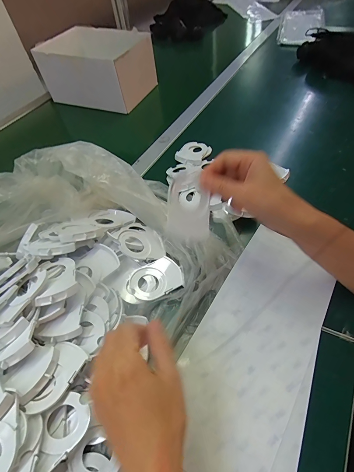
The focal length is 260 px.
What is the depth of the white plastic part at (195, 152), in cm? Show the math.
Endpoints: (176, 152), (211, 153)
Actual span ~ 7.7 cm
Apparent span = sqrt((211 - 176)**2 + (153 - 152)**2) = 35 px
Distance from the camera = focal length * actual span / apparent span = 260 * 7.7 / 35 = 57.2 cm
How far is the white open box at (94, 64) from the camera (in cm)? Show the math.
Endpoints: (35, 62), (156, 69)
Actual span ~ 32.7 cm
Apparent span = sqrt((156 - 35)**2 + (69 - 62)**2) = 121 px
Distance from the camera = focal length * actual span / apparent span = 260 * 32.7 / 121 = 70.3 cm
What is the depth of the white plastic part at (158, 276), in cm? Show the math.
Endpoints: (127, 291), (178, 266)
Actual span ~ 8.3 cm
Apparent span = sqrt((178 - 127)**2 + (291 - 266)**2) = 57 px
Distance from the camera = focal length * actual span / apparent span = 260 * 8.3 / 57 = 37.9 cm
